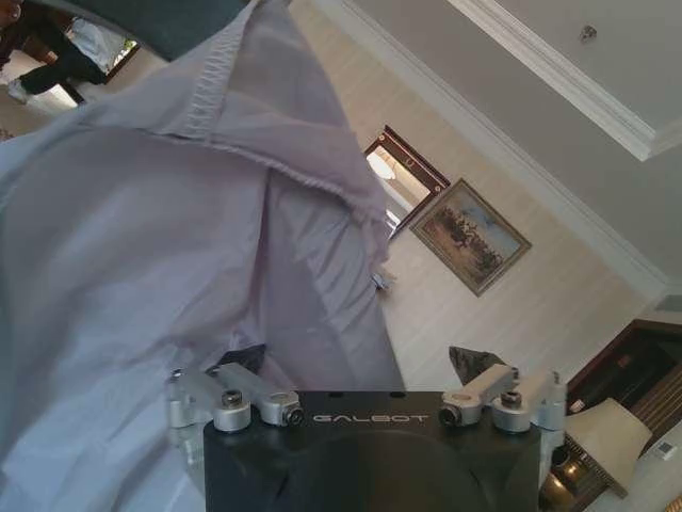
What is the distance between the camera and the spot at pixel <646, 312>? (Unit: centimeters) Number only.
326.2
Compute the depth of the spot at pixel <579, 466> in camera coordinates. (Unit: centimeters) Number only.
208.4
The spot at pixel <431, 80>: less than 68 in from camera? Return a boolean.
False
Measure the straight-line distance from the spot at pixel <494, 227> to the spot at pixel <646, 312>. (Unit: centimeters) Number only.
132.9
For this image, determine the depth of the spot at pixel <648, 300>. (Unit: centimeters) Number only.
331.4
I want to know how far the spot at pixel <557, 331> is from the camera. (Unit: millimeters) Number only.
3397
